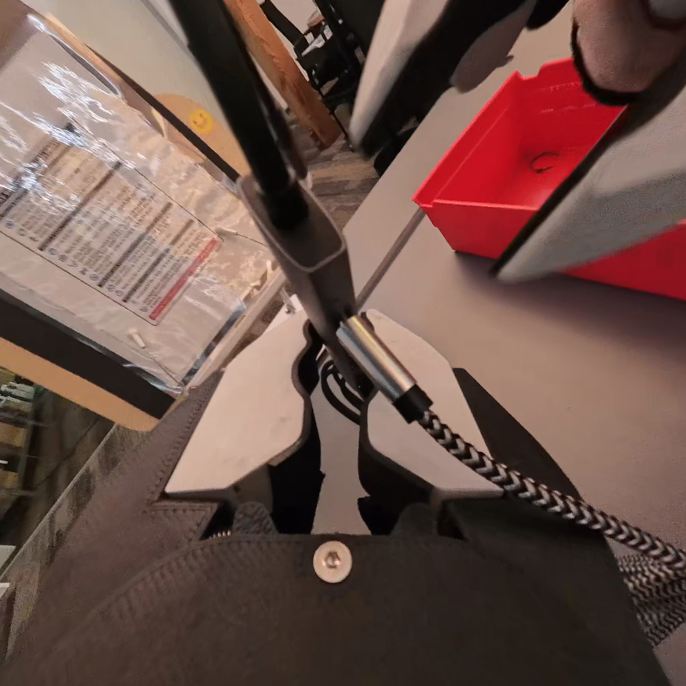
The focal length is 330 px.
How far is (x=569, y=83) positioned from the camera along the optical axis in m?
0.369

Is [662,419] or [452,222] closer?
[662,419]

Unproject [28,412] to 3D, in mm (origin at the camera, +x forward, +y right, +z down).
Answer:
(3673, -3524, 776)

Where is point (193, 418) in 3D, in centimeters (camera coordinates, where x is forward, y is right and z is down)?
(8.0, -3.6, 1.8)

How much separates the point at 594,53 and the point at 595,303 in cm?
26.5

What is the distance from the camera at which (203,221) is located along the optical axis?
37.1cm

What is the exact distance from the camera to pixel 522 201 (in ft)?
1.368

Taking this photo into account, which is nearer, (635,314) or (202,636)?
(202,636)

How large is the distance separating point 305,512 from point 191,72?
14.214 feet

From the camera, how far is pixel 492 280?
38.9cm

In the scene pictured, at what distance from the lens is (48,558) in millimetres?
2162

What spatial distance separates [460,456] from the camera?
0.067 metres

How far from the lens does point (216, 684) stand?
0.132 ft

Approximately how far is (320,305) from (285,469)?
0.115 feet

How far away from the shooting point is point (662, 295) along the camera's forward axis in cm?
28.2

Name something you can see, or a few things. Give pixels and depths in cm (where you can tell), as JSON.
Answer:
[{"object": "dark grey hub", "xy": [316, 258], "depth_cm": 5.7}, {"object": "braided usb-c cable", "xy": [513, 480]}, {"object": "grey table", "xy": [543, 367], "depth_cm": 30.9}, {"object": "red bin", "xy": [501, 199]}]

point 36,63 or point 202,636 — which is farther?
point 36,63

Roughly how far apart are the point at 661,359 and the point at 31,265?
1.873 ft
